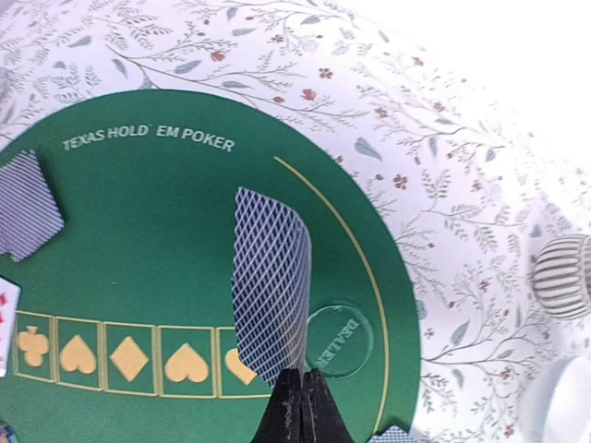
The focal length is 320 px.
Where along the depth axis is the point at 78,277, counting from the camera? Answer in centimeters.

The point at 78,277 is at a depth of 20.6 centimeters.

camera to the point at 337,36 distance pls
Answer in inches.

Measured from the camera, the point at 337,36 is 13.3 inches away.

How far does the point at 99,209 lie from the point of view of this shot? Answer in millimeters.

The point at 99,209 has a depth from the camera of 224 millimeters.

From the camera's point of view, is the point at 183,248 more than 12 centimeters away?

Yep

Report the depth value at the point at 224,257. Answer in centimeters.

Looking through the camera, the point at 224,257 is about 23.7 centimeters away.

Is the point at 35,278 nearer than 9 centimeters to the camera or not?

Nope

